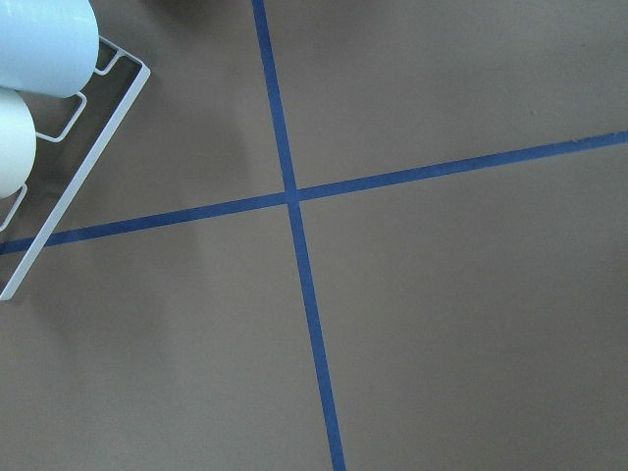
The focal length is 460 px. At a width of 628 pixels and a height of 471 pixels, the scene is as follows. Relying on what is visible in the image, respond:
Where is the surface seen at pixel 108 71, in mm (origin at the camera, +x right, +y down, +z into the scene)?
(-166, -135, 367)

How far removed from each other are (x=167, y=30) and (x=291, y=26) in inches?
4.05

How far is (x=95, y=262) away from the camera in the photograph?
0.37m

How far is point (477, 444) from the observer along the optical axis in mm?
355

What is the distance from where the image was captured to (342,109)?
1.214 feet

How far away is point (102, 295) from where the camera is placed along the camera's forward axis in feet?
1.20

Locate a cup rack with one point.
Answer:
(75, 185)

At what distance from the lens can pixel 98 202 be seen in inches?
14.58

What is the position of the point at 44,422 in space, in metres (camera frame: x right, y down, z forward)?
(-0.216, 0.147, 0.363)

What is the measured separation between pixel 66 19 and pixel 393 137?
0.24 meters

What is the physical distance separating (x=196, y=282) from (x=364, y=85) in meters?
0.21

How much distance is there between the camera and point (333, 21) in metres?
0.37

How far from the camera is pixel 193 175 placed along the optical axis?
370 millimetres

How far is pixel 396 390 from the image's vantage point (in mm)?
358

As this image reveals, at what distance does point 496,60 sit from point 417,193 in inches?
4.98
